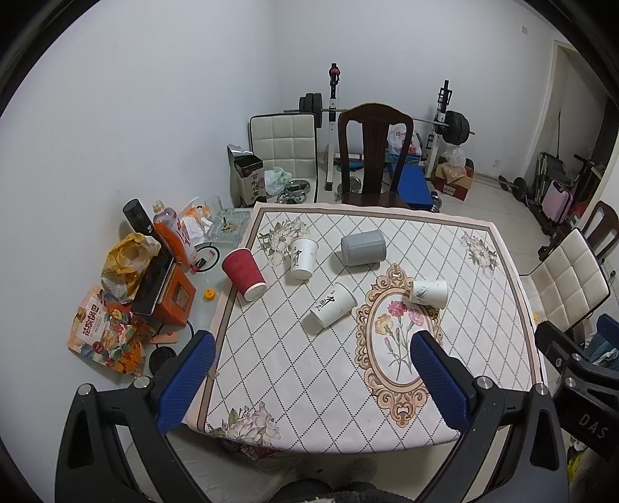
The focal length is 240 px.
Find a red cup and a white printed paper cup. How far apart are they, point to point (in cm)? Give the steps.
Red cup: at (239, 266), depth ~ 54.4 cm
White printed paper cup: at (433, 294), depth ~ 49.6 cm
Offset in the image plane ~ 45.6 cm
Depth offset = 54.4 - 49.6 = 4.8 cm
Straight-line distance = sqrt(offset in the image plane**2 + depth offset**2) = sqrt(45.6**2 + 4.8**2) = 45.9 cm
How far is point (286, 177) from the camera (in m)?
1.329
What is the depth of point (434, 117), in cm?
177.8
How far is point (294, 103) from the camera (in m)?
1.823
